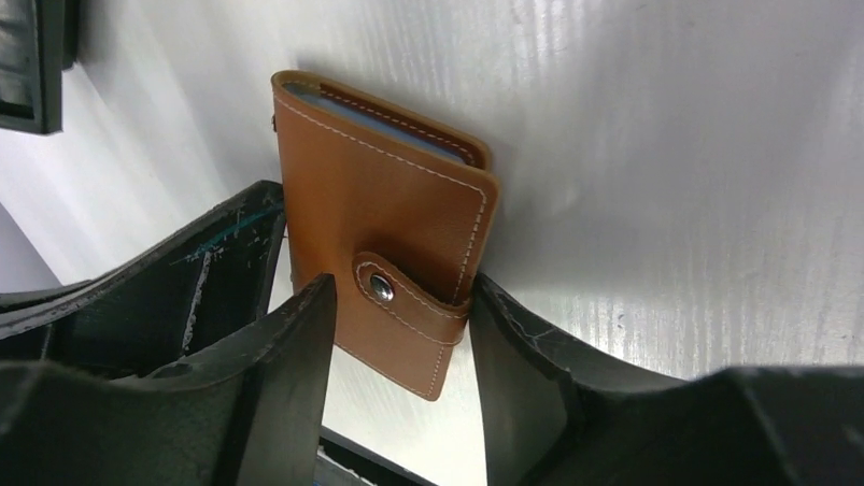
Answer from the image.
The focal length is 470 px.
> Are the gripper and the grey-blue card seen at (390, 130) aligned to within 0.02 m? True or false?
false
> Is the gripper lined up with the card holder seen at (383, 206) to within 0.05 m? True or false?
true
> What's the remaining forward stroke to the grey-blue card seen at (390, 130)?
Approximately 0.023 m.
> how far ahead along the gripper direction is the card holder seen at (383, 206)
0.009 m forward.
